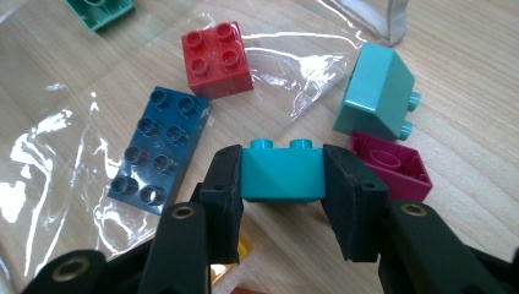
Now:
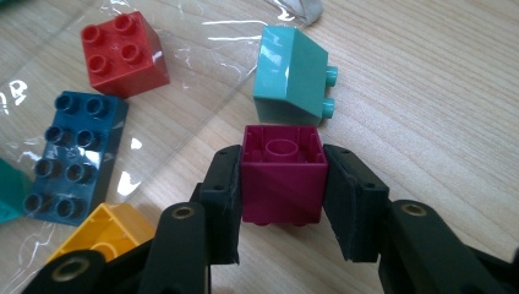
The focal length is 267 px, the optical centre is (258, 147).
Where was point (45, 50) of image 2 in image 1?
[138, 51]
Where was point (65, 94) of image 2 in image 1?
[159, 90]
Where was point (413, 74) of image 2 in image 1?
[494, 98]
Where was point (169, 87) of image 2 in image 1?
[253, 93]
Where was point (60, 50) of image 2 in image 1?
[152, 52]
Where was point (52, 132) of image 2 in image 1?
[143, 123]
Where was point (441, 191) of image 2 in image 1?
out of view
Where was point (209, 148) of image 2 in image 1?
hidden
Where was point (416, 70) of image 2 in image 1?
[498, 95]
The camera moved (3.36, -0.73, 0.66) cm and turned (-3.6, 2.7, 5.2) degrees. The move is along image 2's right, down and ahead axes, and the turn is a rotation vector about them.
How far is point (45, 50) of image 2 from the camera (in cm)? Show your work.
Same point in image 1: (138, 51)
Lens distortion: small
With the camera's turn undone = (138, 51) rotated by (3.6, -2.7, -5.2) degrees = (110, 42)
Parallax in x = 110 - 45 = 65 px
Pixels from centre = 110 - 258 = -148 px
Depth = (focal length · move right - pixels from centre · move ahead) / parallax = (267 · 3.36 - (-148) · 0.66) / 65 = (897.12 - (-97.68)) / 65 = 994.8 / 65 = 15.3 cm
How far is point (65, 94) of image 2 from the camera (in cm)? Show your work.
Same point in image 1: (159, 90)
Lens distortion: small
With the camera's turn undone = (159, 90) rotated by (3.6, -2.7, -5.2) degrees = (137, 81)
Parallax in x = 137 - 65 = 72 px
Pixels from centre = 137 - 258 = -121 px
Depth = (focal length · move right - pixels from centre · move ahead) / parallax = (267 · 3.36 - (-121) · 0.66) / 72 = (897.12 - (-79.86)) / 72 = 976.98 / 72 = 13.6 cm
